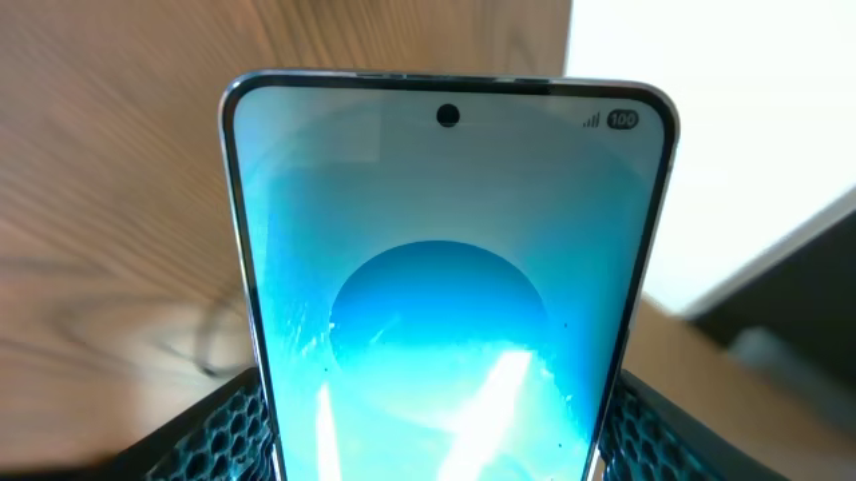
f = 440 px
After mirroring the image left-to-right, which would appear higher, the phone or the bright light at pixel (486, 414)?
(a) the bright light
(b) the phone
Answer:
b
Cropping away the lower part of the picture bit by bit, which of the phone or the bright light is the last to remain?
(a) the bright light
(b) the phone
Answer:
b
